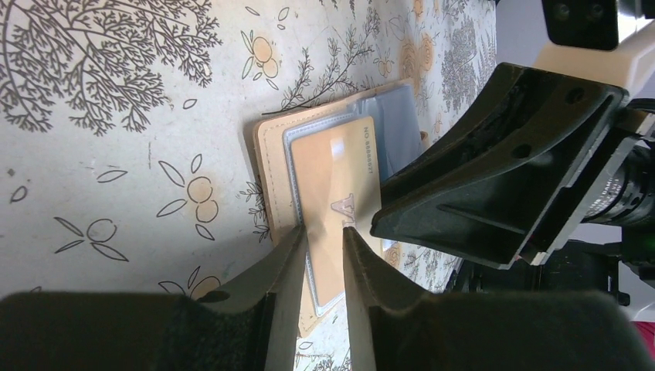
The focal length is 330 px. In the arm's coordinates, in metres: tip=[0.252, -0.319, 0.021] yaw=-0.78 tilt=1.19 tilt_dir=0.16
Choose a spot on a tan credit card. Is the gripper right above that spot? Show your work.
Tan credit card: pixel (333, 154)
Spot straight below the gripper: (314, 229)
Error right in the picture ≈ 0.008 m
Error up in the picture ≈ 0.035 m
Picture right, in the arm's axes = (cos(yaw), sin(yaw)) = (cos(-0.78), sin(-0.78)) = (0.711, -0.703)
Picture up, in the arm's axes = (-sin(yaw), cos(yaw)) = (0.703, 0.711)
Move = error right · picture right + error up · picture up = 0.008 · (0.711, -0.703) + 0.035 · (0.703, 0.711) = (0.030, 0.019) m
New position = tip + move = (0.252, -0.319) + (0.030, 0.019) = (0.282, -0.300) m
Distance to move = √(0.030² + 0.019²) = 0.036 m
Lined up (within 0.02 m)? 0.036 ≥ 0.02, so no
